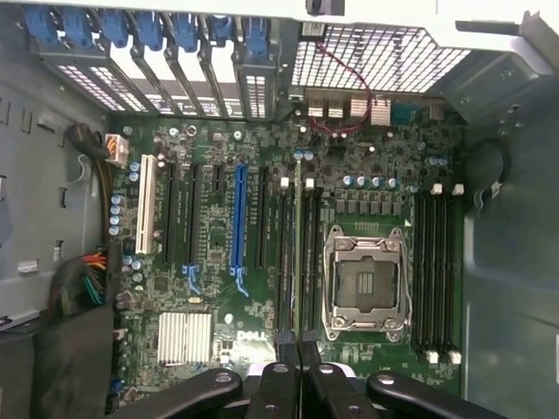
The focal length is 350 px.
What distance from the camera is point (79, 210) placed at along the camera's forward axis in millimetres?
271

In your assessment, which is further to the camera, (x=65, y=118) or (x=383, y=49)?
(x=65, y=118)

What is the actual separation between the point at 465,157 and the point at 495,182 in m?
0.049

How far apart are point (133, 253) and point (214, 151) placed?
4.59 inches

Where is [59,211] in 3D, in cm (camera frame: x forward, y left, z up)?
(24.6, 15.8, 0.1)

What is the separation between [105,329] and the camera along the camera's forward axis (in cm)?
26.5

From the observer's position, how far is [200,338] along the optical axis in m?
0.296

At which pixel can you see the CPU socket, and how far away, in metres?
(365, 283), 0.309 metres

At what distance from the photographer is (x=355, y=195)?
31.6 cm

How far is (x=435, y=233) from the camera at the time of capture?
315mm

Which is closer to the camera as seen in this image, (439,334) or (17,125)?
(17,125)

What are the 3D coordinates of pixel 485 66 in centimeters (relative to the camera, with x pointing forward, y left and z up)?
(21.7, -13.1, 9.4)

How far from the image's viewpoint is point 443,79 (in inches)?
10.20

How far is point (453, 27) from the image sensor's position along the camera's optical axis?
0.607 ft

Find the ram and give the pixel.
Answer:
[297, 243]

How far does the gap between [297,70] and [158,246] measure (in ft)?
0.623

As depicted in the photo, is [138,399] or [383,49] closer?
[383,49]

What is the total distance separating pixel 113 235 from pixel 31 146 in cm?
10.8

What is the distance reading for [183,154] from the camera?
1.027ft
